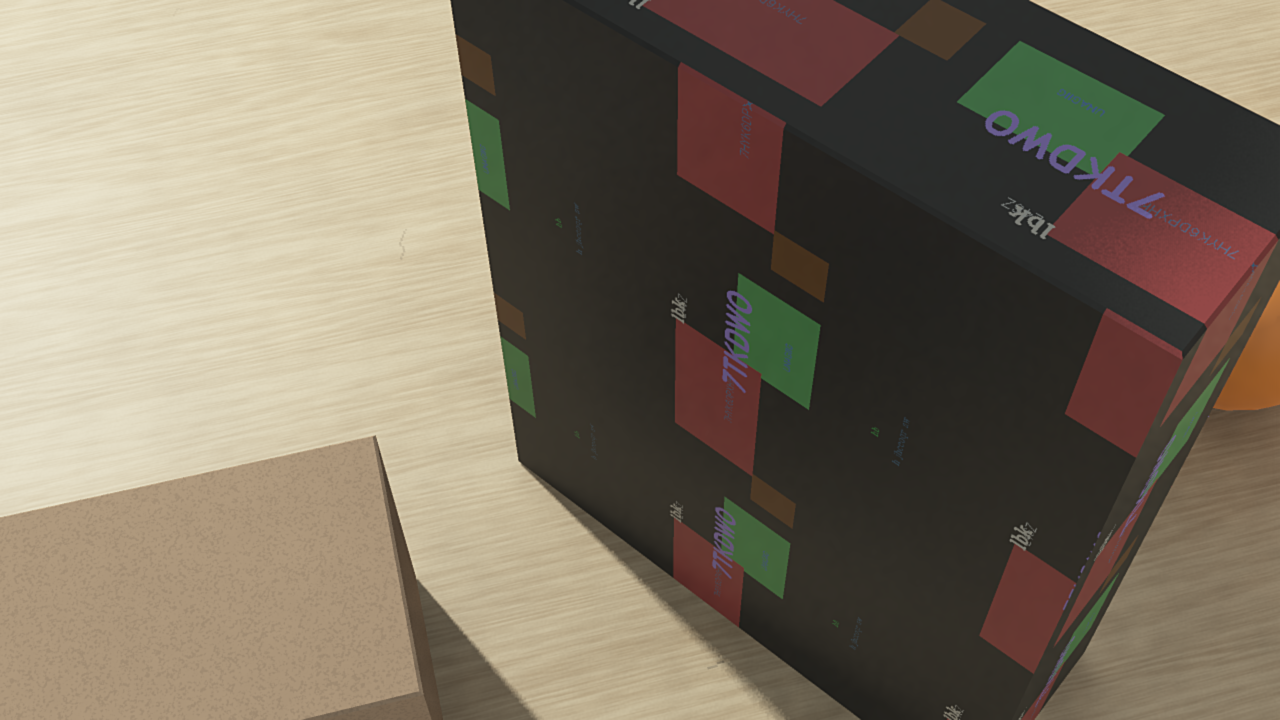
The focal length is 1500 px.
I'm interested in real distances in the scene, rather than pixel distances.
Pixel <893, 475> and pixel <1065, 430> sit about 0.057 m from each other.
Taking pixel <1234, 187> as the reference, pixel <1227, 398> is farther away by 0.187 m.
Looking through the camera, pixel <893, 475> is about 0.322 m away.
Of pixel <1065, 430> and pixel <778, 660>, the camera is farther from pixel <778, 660>.
